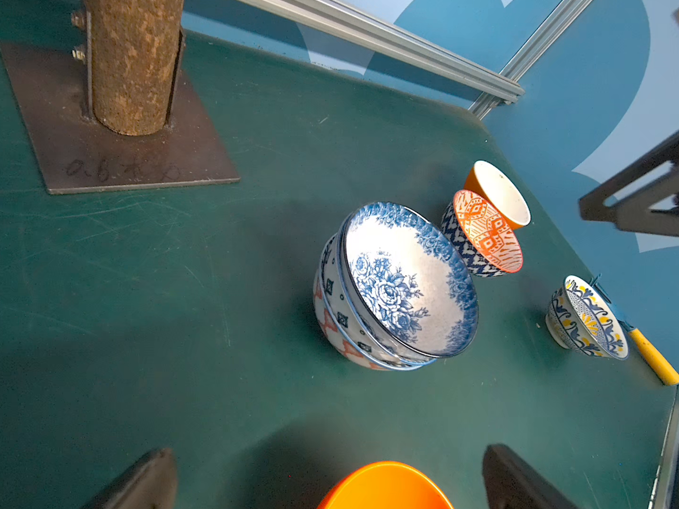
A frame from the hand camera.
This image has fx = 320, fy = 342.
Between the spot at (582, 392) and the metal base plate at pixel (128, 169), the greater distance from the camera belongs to the spot at (582, 392).
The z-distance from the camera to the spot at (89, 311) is 7.2 inches.
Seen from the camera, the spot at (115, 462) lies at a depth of 6.2 inches.
